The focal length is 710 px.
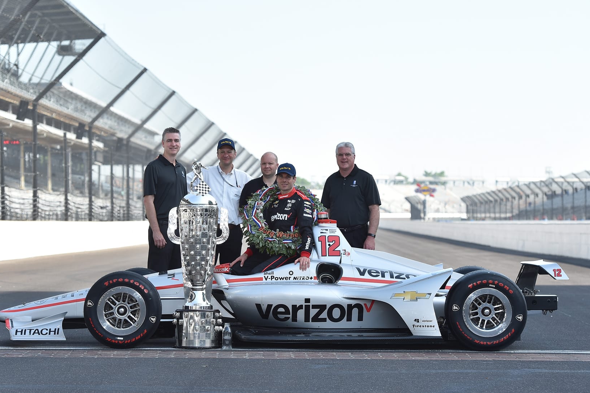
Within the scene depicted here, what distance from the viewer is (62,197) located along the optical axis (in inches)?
764

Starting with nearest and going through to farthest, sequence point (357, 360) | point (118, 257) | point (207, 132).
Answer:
1. point (357, 360)
2. point (118, 257)
3. point (207, 132)

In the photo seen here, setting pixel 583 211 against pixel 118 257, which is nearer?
pixel 118 257

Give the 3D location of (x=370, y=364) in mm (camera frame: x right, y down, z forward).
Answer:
(549, 1220, 5206)

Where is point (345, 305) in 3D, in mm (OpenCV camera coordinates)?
(411, 893, 5837)

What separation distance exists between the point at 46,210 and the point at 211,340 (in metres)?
13.9

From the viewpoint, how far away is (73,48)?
53.8ft

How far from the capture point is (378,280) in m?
6.02

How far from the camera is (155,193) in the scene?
267 inches

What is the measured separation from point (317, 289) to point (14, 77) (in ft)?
40.1

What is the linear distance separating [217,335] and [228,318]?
0.70 metres

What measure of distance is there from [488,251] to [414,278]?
16.7 meters

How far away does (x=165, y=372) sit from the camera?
479cm

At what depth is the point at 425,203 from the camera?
55.6 meters

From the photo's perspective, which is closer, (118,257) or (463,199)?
(118,257)

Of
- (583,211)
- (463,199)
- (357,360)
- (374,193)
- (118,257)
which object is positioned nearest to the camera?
(357,360)

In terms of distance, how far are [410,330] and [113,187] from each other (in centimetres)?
1918

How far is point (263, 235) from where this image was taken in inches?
239

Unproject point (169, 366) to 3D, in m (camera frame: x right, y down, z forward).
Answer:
(-0.88, 1.20, 5.01)

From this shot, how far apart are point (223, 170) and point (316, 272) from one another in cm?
155

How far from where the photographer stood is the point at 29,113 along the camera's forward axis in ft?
55.6

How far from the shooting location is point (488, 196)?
44984mm

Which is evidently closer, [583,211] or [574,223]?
[574,223]
